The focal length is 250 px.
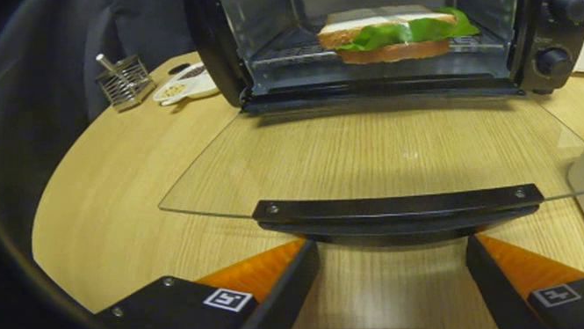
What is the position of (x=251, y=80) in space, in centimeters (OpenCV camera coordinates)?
(-5.7, -11.0, 31.1)

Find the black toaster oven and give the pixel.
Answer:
[559,32]

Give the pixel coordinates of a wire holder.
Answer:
[123, 80]

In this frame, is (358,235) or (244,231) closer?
(358,235)

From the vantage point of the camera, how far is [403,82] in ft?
0.828

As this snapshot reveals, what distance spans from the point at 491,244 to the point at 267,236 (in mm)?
173

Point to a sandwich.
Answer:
(392, 36)

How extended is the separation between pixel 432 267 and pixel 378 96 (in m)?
0.211

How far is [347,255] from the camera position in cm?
16.4

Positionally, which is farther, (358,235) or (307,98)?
(307,98)

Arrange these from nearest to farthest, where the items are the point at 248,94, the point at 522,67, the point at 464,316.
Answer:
the point at 464,316, the point at 522,67, the point at 248,94

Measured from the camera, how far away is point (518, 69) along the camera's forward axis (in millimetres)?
165

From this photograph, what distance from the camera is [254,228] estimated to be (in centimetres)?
21.3

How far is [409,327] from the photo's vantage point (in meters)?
0.111

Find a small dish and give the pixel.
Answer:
(186, 84)

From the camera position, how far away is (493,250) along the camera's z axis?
9.2 centimetres

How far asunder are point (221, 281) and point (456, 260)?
15.2 cm

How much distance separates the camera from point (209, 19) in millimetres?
224

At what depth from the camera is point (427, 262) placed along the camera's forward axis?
139 millimetres

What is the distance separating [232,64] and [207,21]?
0.070 m

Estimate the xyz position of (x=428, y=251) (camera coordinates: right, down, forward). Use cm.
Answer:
(9.3, 6.5, 14.4)
